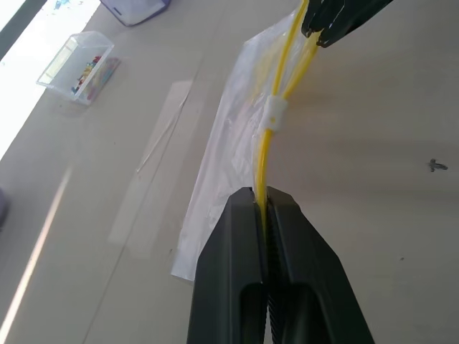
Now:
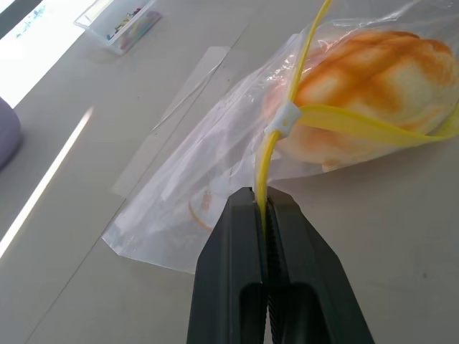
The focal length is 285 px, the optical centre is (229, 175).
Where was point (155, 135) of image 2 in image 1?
[140, 178]
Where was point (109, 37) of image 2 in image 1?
[74, 89]
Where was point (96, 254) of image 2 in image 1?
[107, 306]
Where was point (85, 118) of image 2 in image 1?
[67, 174]
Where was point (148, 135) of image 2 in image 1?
[133, 178]
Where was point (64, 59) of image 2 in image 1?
[33, 118]
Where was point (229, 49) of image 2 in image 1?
[192, 81]
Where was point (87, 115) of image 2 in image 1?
[68, 169]
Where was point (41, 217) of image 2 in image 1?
[44, 281]
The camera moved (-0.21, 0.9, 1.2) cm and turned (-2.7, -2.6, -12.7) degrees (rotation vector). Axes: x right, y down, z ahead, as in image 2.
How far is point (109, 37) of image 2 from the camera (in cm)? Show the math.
Same point in image 1: (74, 89)
Lens distortion: small
Without the rotation = (74, 89) rotated by (2.7, 2.6, 12.7) degrees = (112, 46)
Parallax in y = 46 − 37 = 9 px, too small to triangulate
Depth by eye ≈ 40.1 cm
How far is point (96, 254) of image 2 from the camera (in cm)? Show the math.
Same point in image 1: (107, 306)
Lens distortion: small
Without the rotation = (107, 306) rotated by (2.7, 2.6, 12.7) degrees = (101, 261)
Parallax in y = 261 − 254 = 7 px, too small to triangulate
Depth by eye ≈ 21.4 cm
